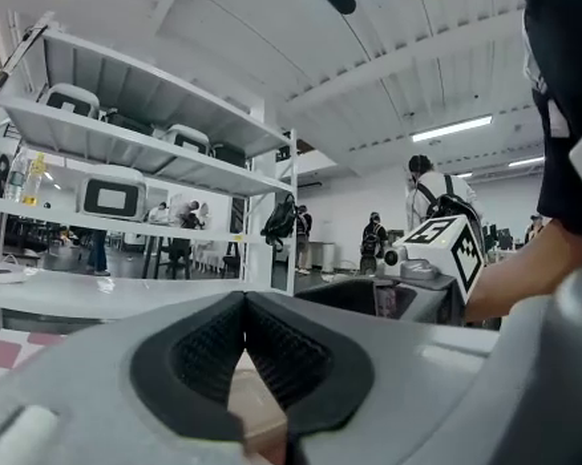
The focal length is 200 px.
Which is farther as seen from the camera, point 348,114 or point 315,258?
point 315,258

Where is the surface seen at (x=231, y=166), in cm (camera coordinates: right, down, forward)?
(-37.4, -42.3, 120.1)

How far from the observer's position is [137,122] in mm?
828

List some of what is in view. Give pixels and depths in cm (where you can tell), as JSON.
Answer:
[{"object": "container", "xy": [253, 401]}, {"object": "white shelf rack", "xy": [138, 218], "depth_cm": 76.1}]

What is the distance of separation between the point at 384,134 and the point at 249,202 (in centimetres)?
301.6

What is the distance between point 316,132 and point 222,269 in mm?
3343

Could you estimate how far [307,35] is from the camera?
146.9cm

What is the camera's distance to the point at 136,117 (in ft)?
2.677

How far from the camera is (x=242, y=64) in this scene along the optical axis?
178.1cm

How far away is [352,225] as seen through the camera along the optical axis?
516.0 cm

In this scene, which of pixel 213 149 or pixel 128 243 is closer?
pixel 213 149

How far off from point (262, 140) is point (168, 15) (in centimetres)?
159.0

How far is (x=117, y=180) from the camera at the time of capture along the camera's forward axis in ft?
2.210

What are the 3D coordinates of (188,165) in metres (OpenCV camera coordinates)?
(-0.630, -0.408, 1.077)

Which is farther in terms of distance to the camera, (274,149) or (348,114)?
(348,114)

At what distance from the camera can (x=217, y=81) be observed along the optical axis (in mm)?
1738

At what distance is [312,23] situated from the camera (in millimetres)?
1326

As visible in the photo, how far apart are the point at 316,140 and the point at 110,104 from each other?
3132 millimetres
